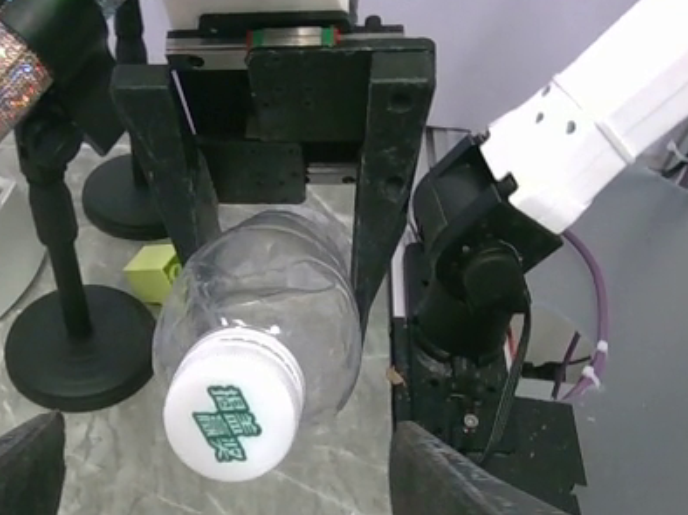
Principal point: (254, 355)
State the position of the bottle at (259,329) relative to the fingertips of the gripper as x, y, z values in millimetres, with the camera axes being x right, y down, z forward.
7, -24, 9

